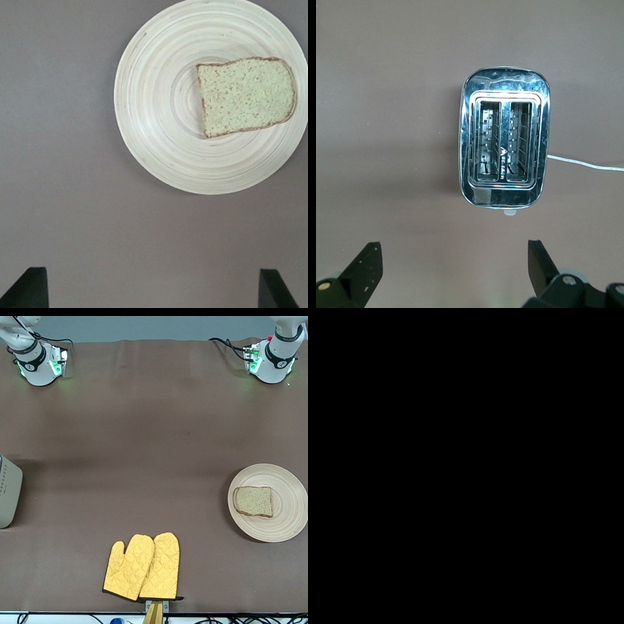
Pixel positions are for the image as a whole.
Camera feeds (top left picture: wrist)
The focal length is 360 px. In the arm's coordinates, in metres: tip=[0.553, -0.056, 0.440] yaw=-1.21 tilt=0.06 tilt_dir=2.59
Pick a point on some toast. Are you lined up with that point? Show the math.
Toast: pixel (248, 97)
Going straight down, the gripper lands at: (181, 161)
Offset right in the image: about 0.106 m
Offset up in the image: about 0.099 m
Image right, in the arm's axes = (cos(yaw), sin(yaw)) = (cos(-1.21), sin(-1.21)) = (0.353, -0.936)
Image up, in the arm's axes = (-sin(yaw), cos(yaw)) = (0.936, 0.353)
Move = offset right * image right + offset up * image up = 0.106 * (0.353, -0.936) + 0.099 * (0.936, 0.353) = (0.130, -0.064) m
Goal = tip + move = (0.553, -0.056) + (0.130, -0.064) = (0.683, -0.120) m
Length of the move = sqrt(0.130^2 + (-0.064)^2) = 0.145 m
Lined up (within 0.02 m)? 0.145 >= 0.02, so no
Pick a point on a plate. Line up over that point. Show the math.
Plate: pixel (154, 104)
Going straight down, the gripper lands at: (181, 161)
Offset right in the image: about -0.041 m
Offset up in the image: about 0.091 m
Image right, in the arm's axes = (cos(yaw), sin(yaw)) = (cos(-1.21), sin(-1.21)) = (0.353, -0.936)
Image up, in the arm's axes = (-sin(yaw), cos(yaw)) = (0.936, 0.353)
Move = offset right * image right + offset up * image up = -0.041 * (0.353, -0.936) + 0.091 * (0.936, 0.353) = (0.071, 0.070) m
Goal = tip + move = (0.553, -0.056) + (0.071, 0.070) = (0.624, 0.014) m
Length of the move = sqrt(0.071^2 + 0.070^2) = 0.100 m
Lined up to begin with (within 0.02 m)? 0.100 >= 0.02, so no
